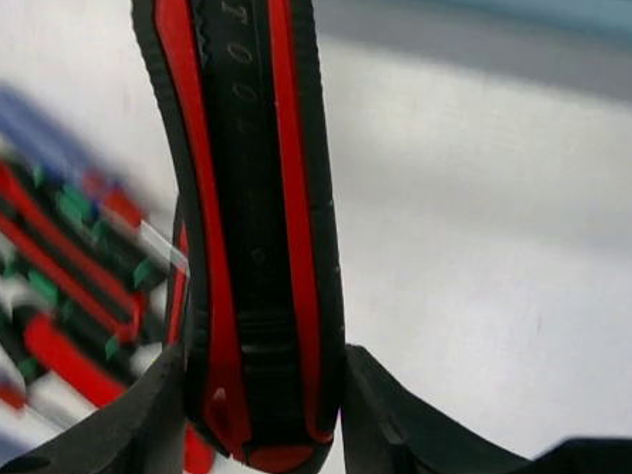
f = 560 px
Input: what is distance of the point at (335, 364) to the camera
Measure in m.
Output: 0.125
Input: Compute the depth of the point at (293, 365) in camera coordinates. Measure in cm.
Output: 12.3
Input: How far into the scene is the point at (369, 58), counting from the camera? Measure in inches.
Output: 11.5
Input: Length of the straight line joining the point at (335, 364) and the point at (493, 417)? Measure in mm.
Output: 226
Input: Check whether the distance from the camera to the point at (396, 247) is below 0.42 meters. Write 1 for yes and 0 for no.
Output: 1
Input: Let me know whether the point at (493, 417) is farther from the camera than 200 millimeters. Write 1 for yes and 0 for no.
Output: 1
